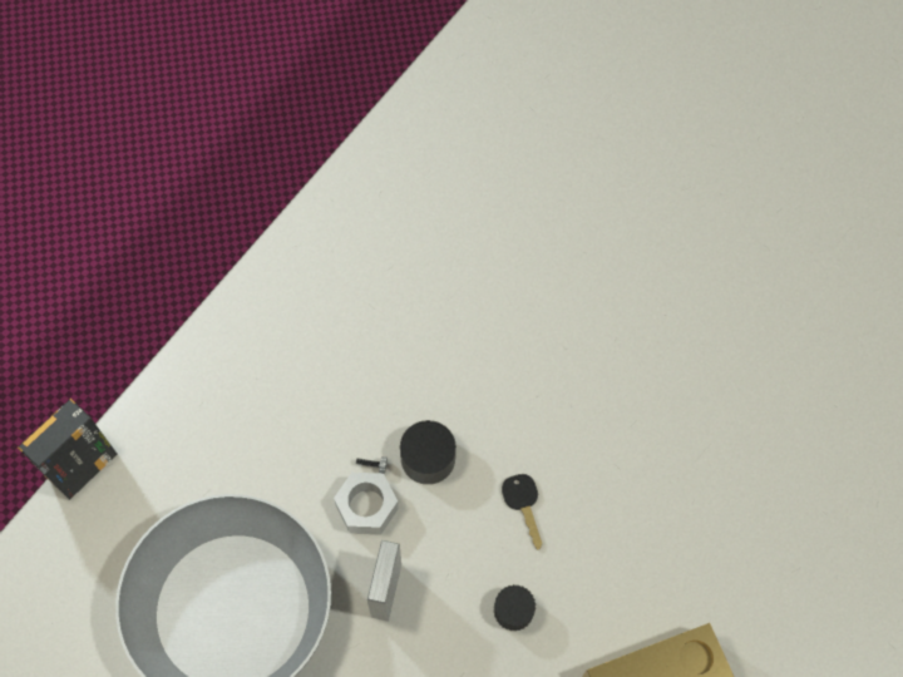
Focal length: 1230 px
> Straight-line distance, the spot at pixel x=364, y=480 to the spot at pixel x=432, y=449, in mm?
52 mm.
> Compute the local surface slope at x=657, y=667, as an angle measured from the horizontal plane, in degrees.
0 degrees.
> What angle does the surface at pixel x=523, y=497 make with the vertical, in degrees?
90 degrees.
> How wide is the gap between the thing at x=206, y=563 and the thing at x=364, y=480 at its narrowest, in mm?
28 mm.
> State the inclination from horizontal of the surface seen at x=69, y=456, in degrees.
90 degrees.
